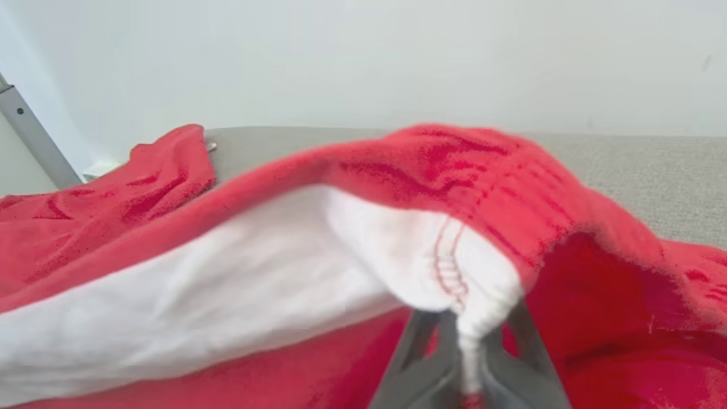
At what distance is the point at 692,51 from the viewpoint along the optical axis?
0.445m

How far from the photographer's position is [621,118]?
0.519m

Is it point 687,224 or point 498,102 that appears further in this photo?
point 498,102

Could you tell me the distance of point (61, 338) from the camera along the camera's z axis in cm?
15.0

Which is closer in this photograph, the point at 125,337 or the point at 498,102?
the point at 125,337

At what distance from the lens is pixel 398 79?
2.173ft

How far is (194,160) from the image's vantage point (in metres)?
0.514

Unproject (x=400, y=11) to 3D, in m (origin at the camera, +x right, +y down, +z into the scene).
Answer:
(0.040, -0.205, 0.610)

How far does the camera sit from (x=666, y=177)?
0.313m

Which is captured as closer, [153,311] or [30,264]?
[153,311]

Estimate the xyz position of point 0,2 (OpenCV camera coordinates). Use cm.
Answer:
(-58.0, -32.7, 104.8)

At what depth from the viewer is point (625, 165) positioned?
0.342 metres

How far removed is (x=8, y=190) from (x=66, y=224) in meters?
0.740

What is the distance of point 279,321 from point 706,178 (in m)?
0.282

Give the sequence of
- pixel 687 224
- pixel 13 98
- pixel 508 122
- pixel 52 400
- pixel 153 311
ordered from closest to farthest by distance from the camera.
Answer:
pixel 153 311 → pixel 52 400 → pixel 687 224 → pixel 508 122 → pixel 13 98

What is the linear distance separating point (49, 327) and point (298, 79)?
639 millimetres

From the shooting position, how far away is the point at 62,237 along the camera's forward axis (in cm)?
45.2

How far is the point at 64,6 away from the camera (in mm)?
954

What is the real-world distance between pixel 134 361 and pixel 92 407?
0.134 ft

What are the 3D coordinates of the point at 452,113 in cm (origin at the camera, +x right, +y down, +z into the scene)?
(10.1, -10.5, 64.4)

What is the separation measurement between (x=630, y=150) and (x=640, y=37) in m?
0.172

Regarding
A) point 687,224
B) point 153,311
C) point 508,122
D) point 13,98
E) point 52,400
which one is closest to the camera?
point 153,311
